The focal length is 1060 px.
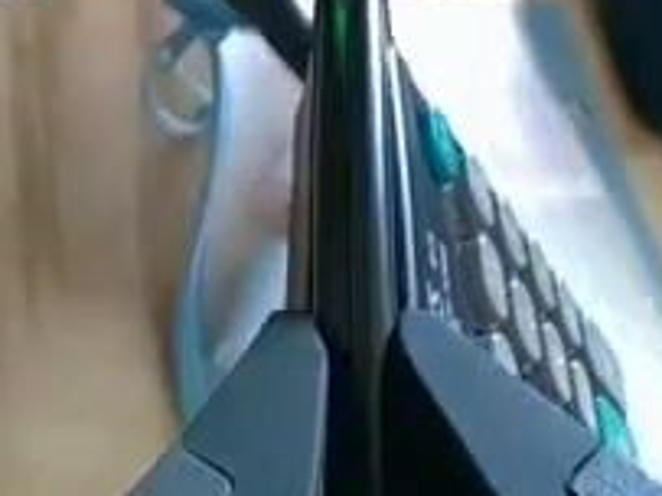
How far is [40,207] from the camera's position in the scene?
14.41 inches

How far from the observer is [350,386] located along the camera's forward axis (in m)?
0.095

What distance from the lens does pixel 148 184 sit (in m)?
0.388

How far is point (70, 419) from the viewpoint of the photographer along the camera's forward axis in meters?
0.342

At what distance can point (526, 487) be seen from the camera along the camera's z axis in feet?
0.231

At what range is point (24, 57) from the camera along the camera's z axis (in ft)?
1.271

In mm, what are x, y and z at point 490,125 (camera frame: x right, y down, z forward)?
(70, -55, 478)

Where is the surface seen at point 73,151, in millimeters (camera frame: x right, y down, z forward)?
(-95, -35, 381)

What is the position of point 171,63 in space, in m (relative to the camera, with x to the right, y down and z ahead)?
(-0.064, -0.073, 0.414)

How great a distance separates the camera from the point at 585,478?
0.236 feet

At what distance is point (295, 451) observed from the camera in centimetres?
7.4

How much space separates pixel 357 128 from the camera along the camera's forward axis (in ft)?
0.379
